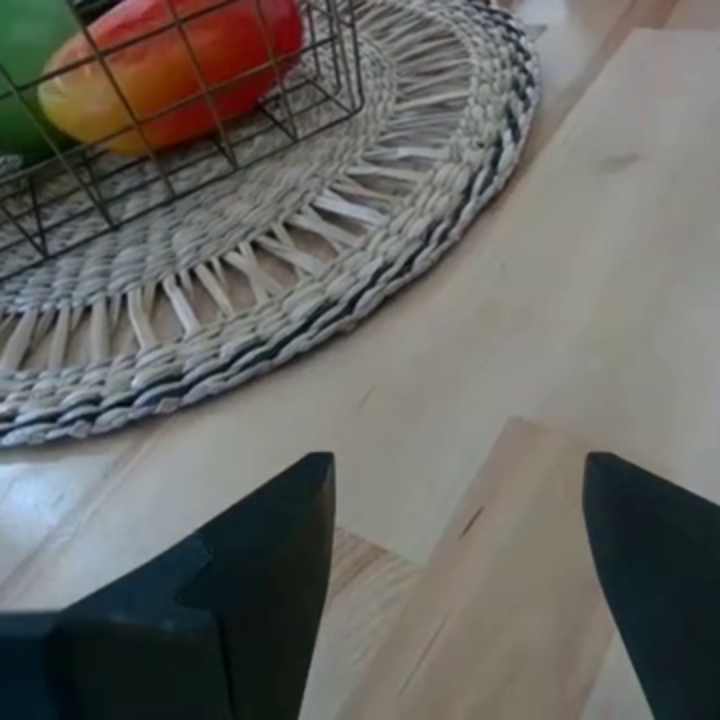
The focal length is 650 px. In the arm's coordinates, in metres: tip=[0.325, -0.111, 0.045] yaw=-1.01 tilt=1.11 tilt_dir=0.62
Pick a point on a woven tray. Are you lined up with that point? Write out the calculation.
Woven tray: pixel (185, 303)
Where the gripper would land if lowered straight down: (470, 587)
Error right in the picture ≈ -0.089 m
Error up in the picture ≈ 0.104 m
Picture right, in the arm's axes = (cos(yaw), sin(yaw)) = (cos(-1.01), sin(-1.01)) = (0.532, -0.847)
Picture up, in the arm's axes = (-sin(yaw), cos(yaw)) = (0.847, 0.532)
Move = error right × picture right + error up × picture up = -0.089 × (0.532, -0.847) + 0.104 × (0.847, 0.532) = (0.041, 0.131) m
Target = tip + move = (0.325, -0.111) + (0.041, 0.131) = (0.366, 0.020) m
Distance to move = √(0.041² + 0.131²) = 0.137 m
Lined up (within 0.02 m)? 0.137 ≥ 0.02, so no
